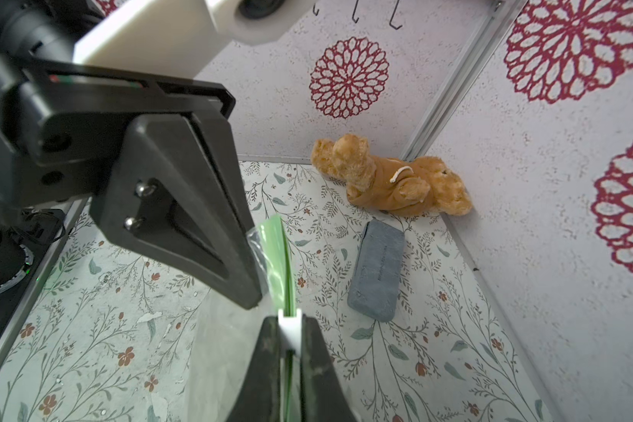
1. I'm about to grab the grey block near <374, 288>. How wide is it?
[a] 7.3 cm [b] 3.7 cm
a
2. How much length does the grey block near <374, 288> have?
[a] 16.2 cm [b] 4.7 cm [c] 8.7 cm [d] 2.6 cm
a
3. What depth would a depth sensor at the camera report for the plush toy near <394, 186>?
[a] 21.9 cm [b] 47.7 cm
b
